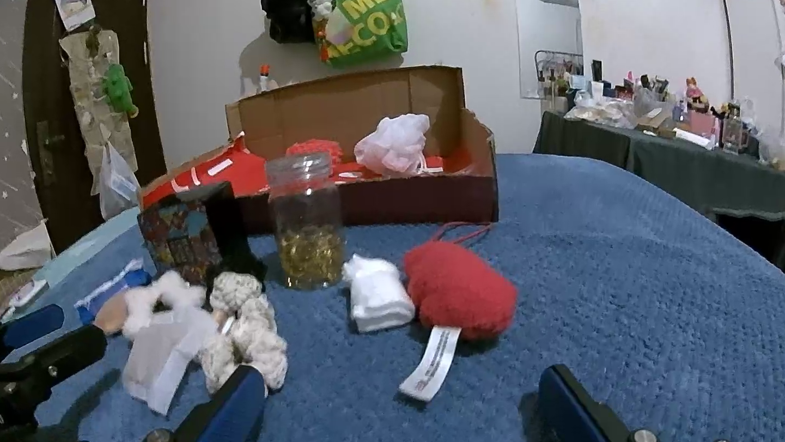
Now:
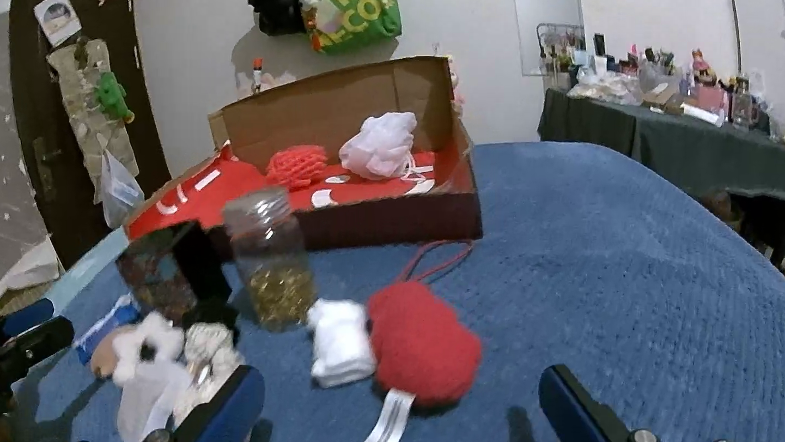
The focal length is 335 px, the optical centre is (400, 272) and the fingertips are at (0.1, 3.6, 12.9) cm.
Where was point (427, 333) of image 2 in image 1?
[469, 272]
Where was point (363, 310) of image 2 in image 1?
[397, 268]
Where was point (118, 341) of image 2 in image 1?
[130, 296]
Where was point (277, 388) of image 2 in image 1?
[310, 338]
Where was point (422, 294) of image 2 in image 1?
[457, 247]
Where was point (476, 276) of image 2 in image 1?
[496, 249]
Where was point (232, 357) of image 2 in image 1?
[264, 305]
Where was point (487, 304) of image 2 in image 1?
[509, 269]
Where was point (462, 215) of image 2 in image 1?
[481, 198]
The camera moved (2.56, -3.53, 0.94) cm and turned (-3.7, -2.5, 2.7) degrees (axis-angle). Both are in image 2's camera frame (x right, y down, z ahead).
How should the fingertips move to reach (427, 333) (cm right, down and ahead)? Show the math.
Match in image 1: (469, 272)
Lens distortion: small
With the camera's turn undone = (469, 272) rotated by (3.7, 2.5, -2.7) degrees = (484, 247)
Shift in y = 247 - 333 = -86 px
Pixels from centre = 247 - 272 = -25 px
Depth = (focal length · move down - pixels from centre · move ahead) / shift = (335 · (-3.53) - (-25) · 0.94) / (-86) = (-1182.55 - (-23.5)) / (-86) = -1159.05 / (-86) = 13.5 cm
Right of the camera = (x - centre x) · depth / focal length = (427 - 400) · 13.5 / 335 = 1.1 cm
Down from the camera = (y - centre y) · depth / focal length = (333 - 272) · 13.5 / 335 = 2.5 cm
From the fingertips = (right, down, depth) - fingertips = (1.1, 2.5, 13.5) - (0.1, 3.6, 12.9) = (1.0, -1.1, 0.6) cm
Between the fingers? maybe
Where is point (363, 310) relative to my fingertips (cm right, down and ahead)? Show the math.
Match in image 1: (397, 268)
Lens distortion: small
With the camera's turn undone = (397, 268) rotated by (3.7, 2.5, -2.7) degrees = (411, 246)
Shift in y = 246 - 310 = -64 px
Pixels from centre = 246 - 272 = -26 px
Depth = (focal length · move down - pixels from centre · move ahead) / shift = (335 · (-3.53) - (-26) · 0.94) / (-64) = (-1182.55 - (-24.44)) / (-64) = -1158.11 / (-64) = 18.1 cm
Right of the camera = (x - centre x) · depth / focal length = (363 - 400) · 18.1 / 335 = -2.0 cm
Down from the camera = (y - centre y) · depth / focal length = (310 - 272) · 18.1 / 335 = 2.1 cm
From the fingertips = (right, down, depth) - fingertips = (-2.0, 2.1, 18.1) - (0.1, 3.6, 12.9) = (-2.1, -1.5, 5.2) cm
Between the fingers? no
